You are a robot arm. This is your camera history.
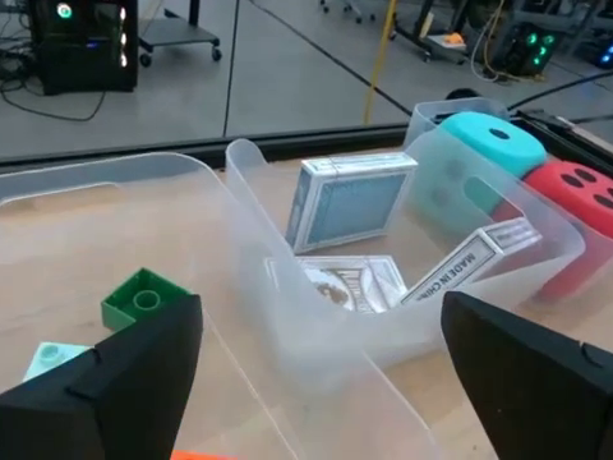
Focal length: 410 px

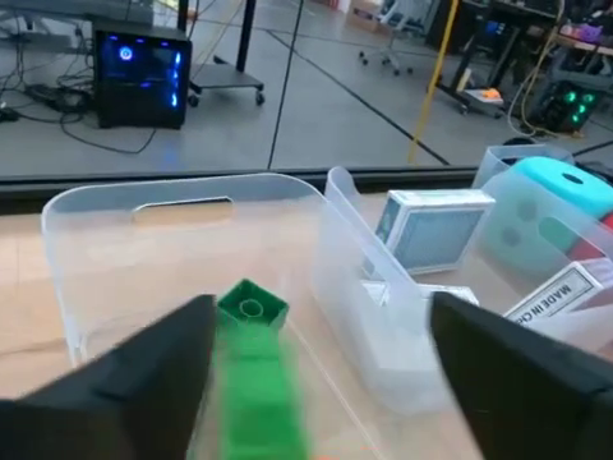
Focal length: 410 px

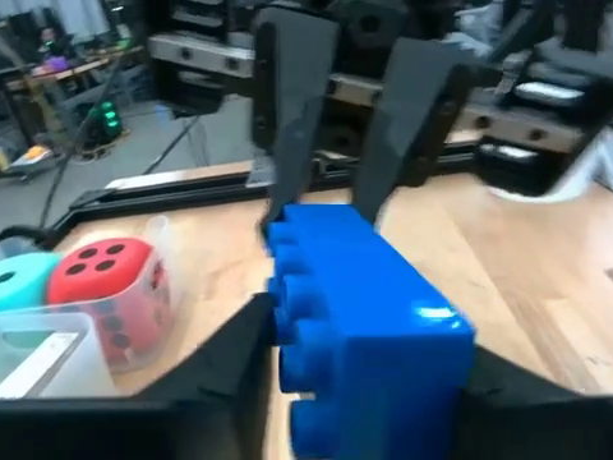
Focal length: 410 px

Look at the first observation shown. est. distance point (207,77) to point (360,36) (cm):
219.5
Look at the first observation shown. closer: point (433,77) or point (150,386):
point (150,386)
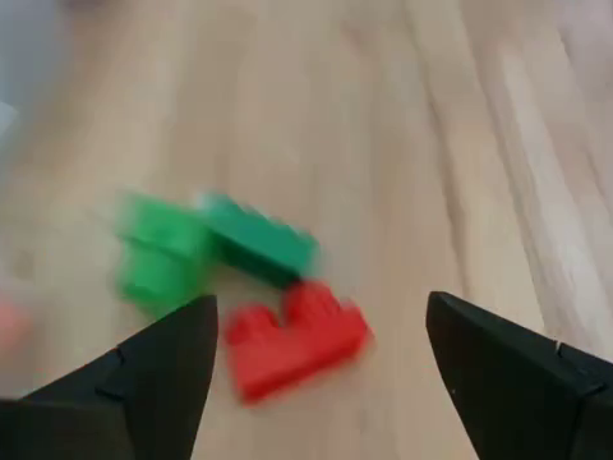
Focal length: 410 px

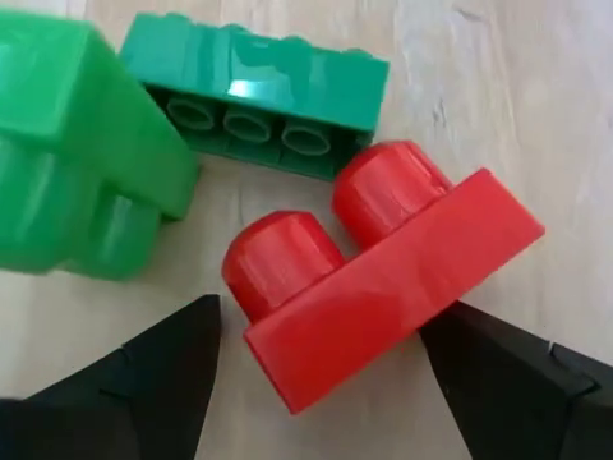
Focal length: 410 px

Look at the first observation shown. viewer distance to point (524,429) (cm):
7.8
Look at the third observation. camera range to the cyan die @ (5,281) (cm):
33.8
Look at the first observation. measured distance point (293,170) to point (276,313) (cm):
19.6
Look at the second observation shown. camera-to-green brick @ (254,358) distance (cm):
18.5
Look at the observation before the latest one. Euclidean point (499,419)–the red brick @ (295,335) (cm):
11.7
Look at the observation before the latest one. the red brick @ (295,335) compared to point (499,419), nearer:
point (499,419)
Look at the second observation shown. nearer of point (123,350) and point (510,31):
point (123,350)
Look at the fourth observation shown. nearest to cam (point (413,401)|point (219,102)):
point (413,401)
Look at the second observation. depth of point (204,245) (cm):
29.7
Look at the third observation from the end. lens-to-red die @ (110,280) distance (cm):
32.0
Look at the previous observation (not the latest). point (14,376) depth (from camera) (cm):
18.0
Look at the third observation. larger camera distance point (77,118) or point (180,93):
point (77,118)
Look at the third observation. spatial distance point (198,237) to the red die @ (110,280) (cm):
22.4
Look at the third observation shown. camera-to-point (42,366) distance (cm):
24.6
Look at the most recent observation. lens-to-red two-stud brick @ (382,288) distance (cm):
7.9
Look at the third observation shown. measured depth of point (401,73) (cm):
14.4
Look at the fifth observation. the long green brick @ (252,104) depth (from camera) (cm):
9.1
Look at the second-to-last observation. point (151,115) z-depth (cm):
27.7
